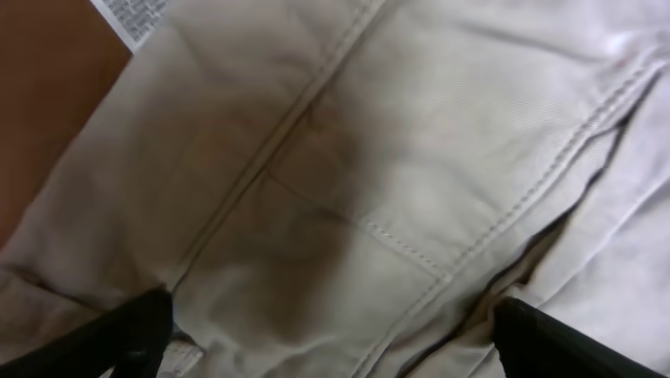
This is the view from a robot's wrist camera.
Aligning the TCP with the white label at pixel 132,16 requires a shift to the left.
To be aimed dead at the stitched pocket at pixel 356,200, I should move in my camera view up.
